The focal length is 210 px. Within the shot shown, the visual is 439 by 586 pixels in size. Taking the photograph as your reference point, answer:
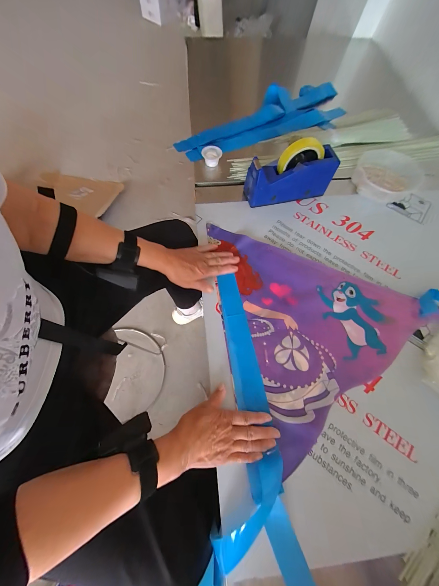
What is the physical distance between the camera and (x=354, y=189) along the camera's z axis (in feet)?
1.874

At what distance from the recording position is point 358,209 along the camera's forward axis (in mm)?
533

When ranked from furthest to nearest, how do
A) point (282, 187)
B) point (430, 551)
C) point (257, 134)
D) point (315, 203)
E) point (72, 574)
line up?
point (257, 134)
point (315, 203)
point (282, 187)
point (430, 551)
point (72, 574)

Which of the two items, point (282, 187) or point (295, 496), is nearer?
point (295, 496)

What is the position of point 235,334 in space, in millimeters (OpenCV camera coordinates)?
(33, 83, 420)

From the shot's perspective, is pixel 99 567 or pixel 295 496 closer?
pixel 99 567

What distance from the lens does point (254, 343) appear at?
0.412 m

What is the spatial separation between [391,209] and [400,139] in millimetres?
259

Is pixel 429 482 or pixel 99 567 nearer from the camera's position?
pixel 99 567

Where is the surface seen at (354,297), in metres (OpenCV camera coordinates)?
(0.289, 0.010, 0.445)

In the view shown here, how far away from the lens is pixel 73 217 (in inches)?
13.06

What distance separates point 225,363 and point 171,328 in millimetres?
504

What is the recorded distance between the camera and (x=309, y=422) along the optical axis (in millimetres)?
359

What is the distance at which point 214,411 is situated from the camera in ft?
1.126

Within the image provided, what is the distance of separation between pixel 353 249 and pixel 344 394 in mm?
324

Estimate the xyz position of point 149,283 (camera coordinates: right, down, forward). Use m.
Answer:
(-0.144, -0.020, 0.430)

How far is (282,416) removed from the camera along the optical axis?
36.3 cm

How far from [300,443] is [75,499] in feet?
1.040

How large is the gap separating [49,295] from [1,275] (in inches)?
6.80

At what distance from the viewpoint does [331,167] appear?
0.478 metres

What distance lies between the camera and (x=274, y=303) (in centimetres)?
44.1

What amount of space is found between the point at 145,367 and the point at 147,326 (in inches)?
6.21

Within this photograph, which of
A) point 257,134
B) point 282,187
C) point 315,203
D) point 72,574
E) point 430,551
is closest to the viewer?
point 72,574
